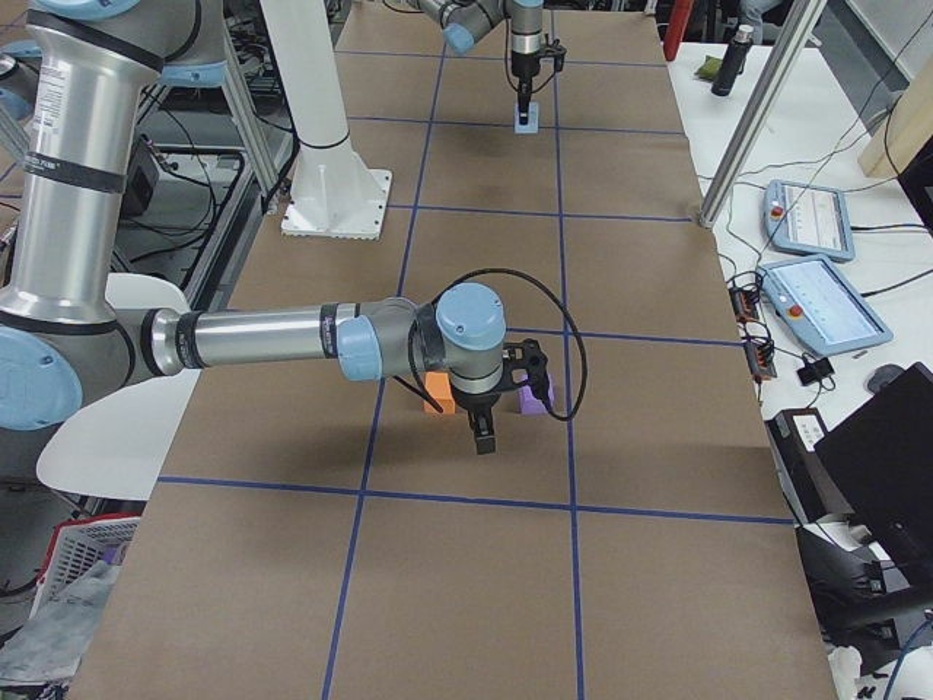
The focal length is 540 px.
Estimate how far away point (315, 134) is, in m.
1.241
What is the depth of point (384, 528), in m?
0.980
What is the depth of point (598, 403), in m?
1.126
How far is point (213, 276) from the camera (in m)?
2.386
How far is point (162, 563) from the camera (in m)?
0.946
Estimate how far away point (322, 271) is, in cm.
133.9
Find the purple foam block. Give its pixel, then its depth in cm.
(532, 407), 110.0 cm
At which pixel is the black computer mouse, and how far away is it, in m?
(881, 375), 1.268 m
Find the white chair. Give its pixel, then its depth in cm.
(118, 446), 148.2 cm
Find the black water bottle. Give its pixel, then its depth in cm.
(729, 69), 192.8 cm
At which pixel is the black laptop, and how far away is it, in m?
(881, 460), 0.867 m
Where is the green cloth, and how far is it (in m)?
(712, 64), 2.032 m
